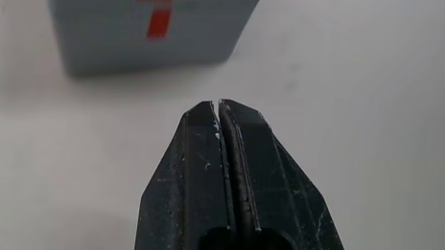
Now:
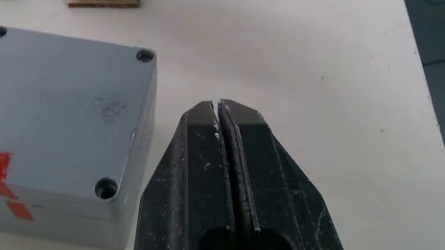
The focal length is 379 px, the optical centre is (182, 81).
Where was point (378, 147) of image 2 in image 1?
out of view
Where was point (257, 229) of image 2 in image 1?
on the gripper
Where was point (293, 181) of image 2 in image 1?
on the gripper
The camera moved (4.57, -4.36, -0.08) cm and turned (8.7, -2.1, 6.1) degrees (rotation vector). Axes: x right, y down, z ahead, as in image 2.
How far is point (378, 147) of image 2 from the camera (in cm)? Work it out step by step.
Same point in image 1: out of view, so can't triangulate
Estimated depth: about 21.0 cm
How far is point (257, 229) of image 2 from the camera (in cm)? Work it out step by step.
Same point in image 1: it moves with the camera, so can't triangulate
Estimated depth: about 5.8 cm
